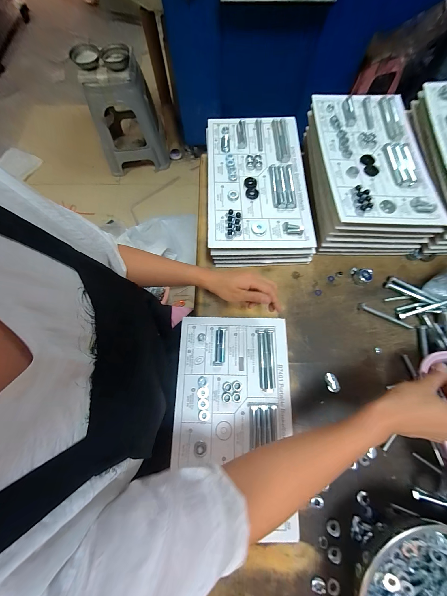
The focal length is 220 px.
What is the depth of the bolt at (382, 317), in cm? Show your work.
Opposite edges: (358, 305), (412, 329)
Actual size ≈ 13.1 cm
Size in the image = √((412 − 358)² + (329 − 305)²) = 59 px
Depth = focal length × actual size ÷ size in the image = 220 × 13.1 ÷ 59 = 48.8 cm
